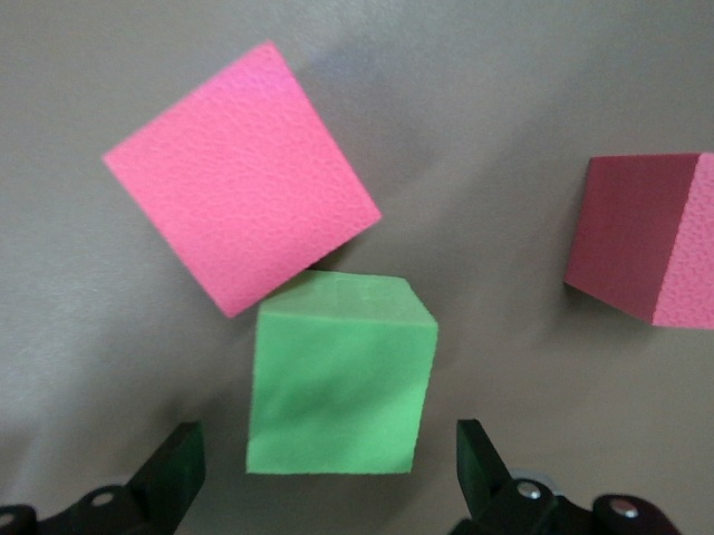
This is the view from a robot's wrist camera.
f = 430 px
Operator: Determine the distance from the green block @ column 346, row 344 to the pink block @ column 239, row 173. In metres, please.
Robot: 0.056 m.
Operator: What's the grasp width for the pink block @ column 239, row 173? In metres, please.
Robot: 0.054 m.
